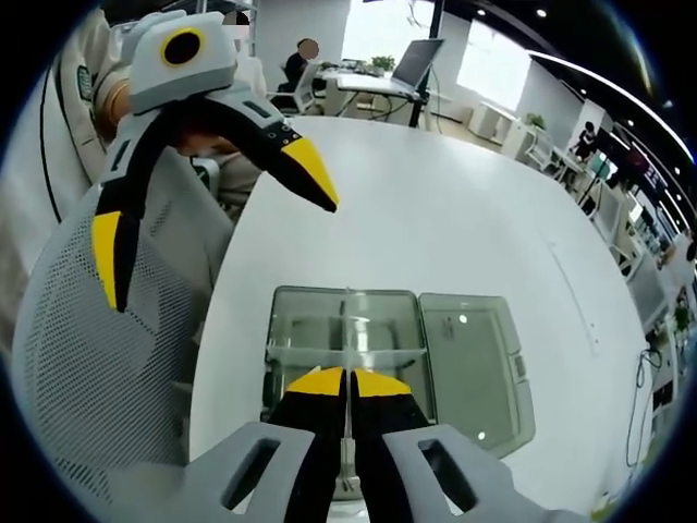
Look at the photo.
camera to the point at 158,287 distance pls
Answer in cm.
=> 16.9
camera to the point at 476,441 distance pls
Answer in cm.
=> 12.4
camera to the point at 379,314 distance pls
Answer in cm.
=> 20.8
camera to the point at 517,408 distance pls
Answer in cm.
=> 14.0
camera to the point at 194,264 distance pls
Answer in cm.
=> 21.6
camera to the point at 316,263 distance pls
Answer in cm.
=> 25.2
